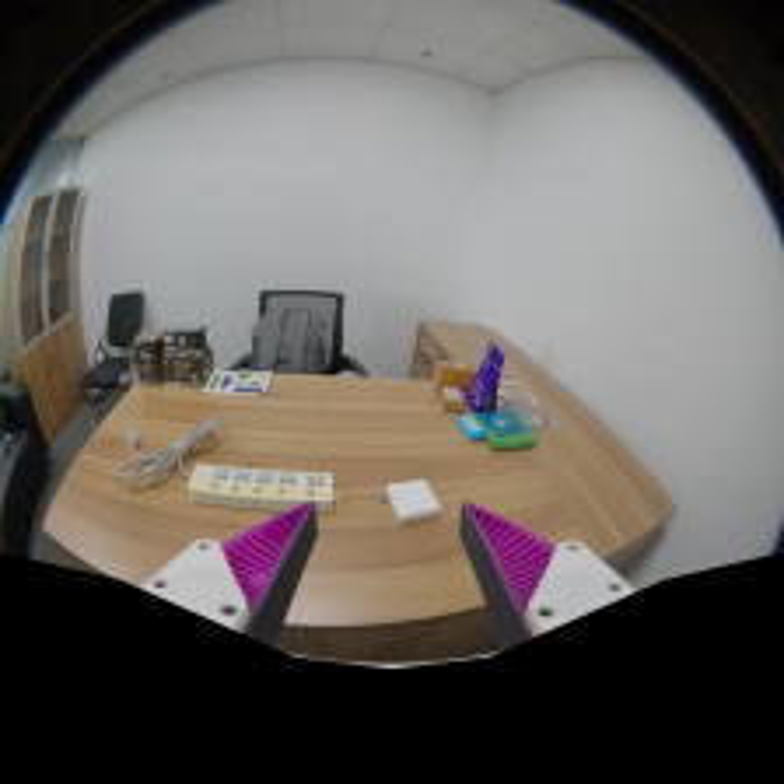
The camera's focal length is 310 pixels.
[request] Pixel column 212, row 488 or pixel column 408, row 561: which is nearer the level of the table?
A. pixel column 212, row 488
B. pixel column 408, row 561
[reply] B. pixel column 408, row 561
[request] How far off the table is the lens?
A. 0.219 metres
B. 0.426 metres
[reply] B. 0.426 metres
